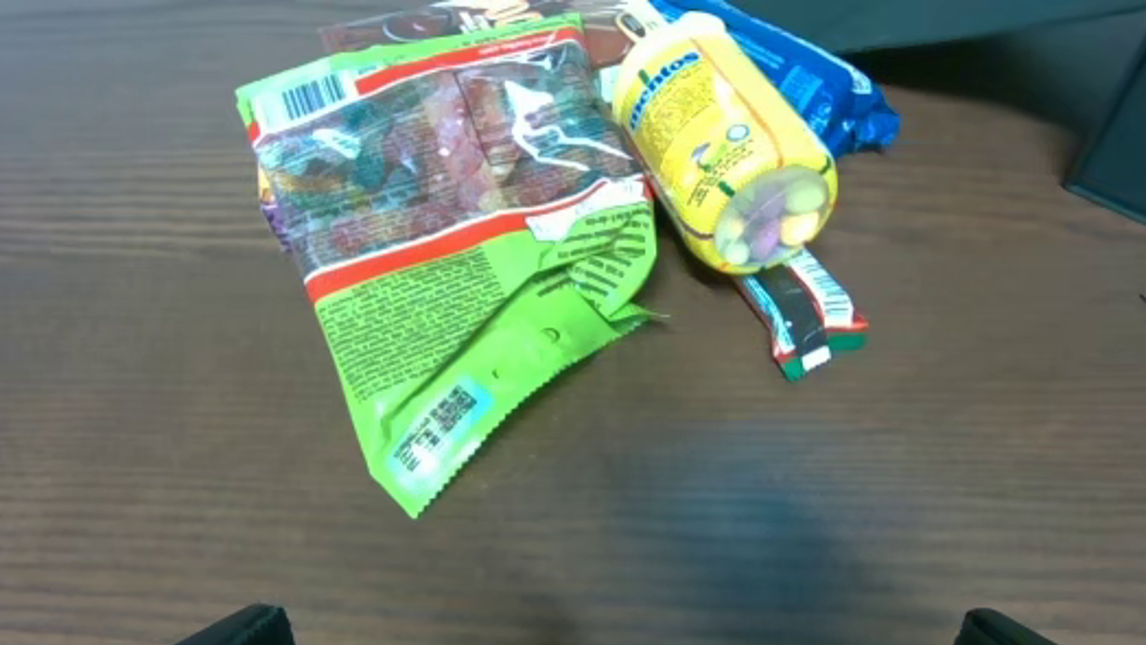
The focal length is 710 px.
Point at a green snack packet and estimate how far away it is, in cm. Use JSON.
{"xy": [451, 176], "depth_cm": 25.8}
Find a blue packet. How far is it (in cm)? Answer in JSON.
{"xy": [825, 88], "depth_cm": 30.8}
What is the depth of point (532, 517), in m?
0.229
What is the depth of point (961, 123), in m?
0.357
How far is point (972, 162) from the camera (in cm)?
33.7
